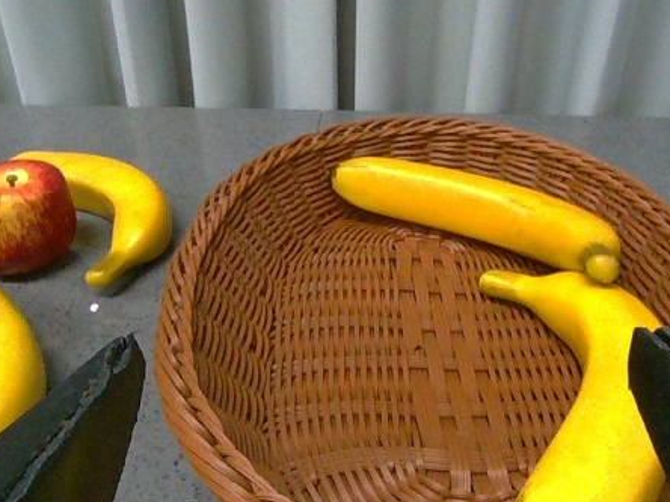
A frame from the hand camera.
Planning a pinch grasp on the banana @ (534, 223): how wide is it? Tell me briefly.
Looks like 3.8 centimeters.
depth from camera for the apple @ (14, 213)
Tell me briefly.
Estimated at 36.2 centimeters.
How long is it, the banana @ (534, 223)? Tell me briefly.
Around 17.7 centimeters, longest side.
